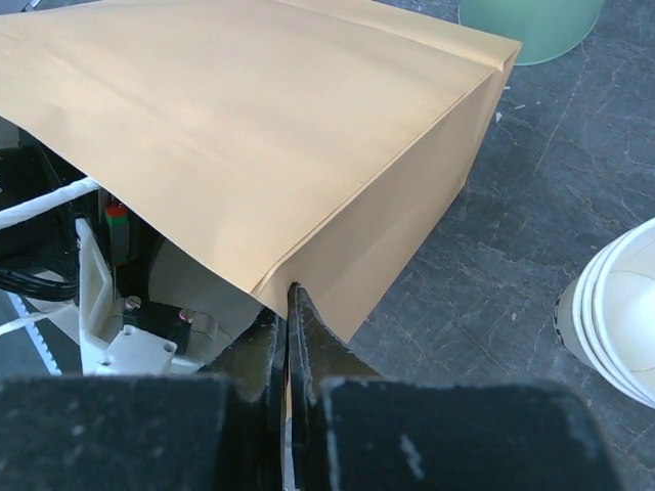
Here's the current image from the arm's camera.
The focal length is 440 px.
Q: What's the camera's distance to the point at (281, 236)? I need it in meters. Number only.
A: 0.126
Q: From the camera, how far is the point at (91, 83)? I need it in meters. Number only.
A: 0.169
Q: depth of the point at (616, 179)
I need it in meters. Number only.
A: 0.338
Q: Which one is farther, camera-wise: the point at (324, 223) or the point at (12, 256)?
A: point at (12, 256)
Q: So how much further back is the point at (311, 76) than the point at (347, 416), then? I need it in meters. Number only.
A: 0.168
